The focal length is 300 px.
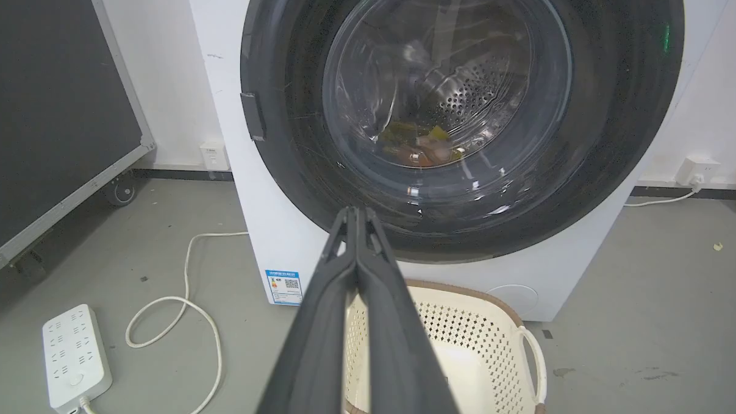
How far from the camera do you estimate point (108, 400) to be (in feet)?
1.752

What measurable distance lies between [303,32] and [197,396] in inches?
25.26

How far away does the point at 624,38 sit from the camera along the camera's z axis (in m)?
0.297

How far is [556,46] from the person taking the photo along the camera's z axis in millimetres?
342

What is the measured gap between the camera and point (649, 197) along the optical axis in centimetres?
103.5

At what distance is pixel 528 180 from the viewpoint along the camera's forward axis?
0.409 metres

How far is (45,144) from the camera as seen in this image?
69.9 cm

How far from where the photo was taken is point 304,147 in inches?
16.12

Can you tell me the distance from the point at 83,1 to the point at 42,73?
0.251 meters

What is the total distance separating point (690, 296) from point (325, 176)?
37.10 inches

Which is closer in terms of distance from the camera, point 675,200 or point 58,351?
point 58,351

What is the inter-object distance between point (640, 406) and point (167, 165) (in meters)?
1.522

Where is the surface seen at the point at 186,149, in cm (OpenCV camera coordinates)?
(-68.4, -21.8, 109.5)

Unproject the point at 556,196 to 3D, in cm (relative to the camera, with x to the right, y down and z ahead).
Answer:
(25.3, -1.4, 40.3)

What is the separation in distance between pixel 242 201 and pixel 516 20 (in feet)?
1.537

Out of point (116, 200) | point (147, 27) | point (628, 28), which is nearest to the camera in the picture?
point (628, 28)

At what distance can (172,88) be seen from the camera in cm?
95.6

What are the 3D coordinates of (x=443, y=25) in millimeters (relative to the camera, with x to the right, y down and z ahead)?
(92, -220, 355)

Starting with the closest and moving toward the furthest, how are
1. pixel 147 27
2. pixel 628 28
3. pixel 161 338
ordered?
pixel 628 28 < pixel 161 338 < pixel 147 27

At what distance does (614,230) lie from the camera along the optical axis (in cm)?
90.9

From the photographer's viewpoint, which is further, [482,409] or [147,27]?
[147,27]

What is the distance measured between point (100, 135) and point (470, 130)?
1060 millimetres

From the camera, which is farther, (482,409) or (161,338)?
(161,338)
